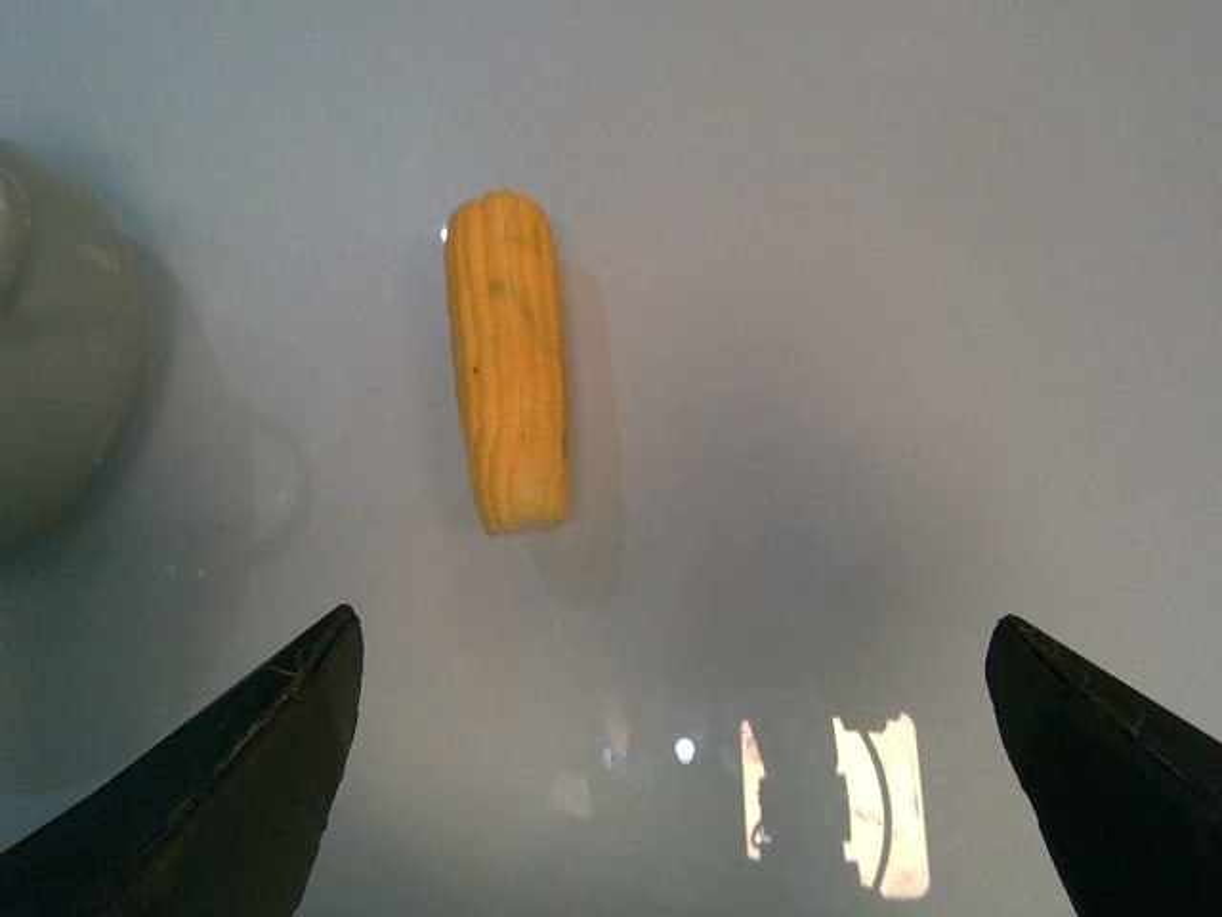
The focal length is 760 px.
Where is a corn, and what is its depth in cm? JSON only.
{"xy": [510, 365], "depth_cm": 31.3}
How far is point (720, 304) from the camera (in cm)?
36.5
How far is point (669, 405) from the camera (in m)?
0.358
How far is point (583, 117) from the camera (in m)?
0.404
